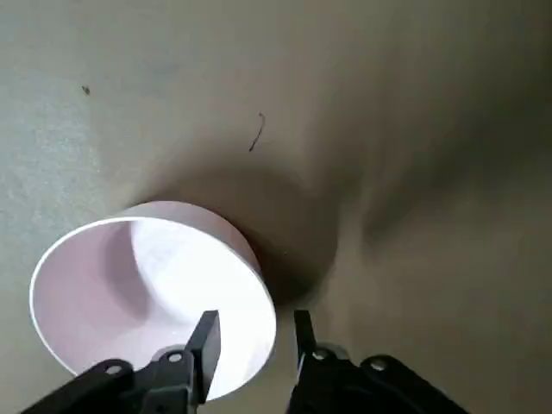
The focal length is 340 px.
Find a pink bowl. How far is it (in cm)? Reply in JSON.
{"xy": [123, 288], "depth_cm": 20.6}
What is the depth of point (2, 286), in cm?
20.9
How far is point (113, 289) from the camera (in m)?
0.203
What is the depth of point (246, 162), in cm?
17.2
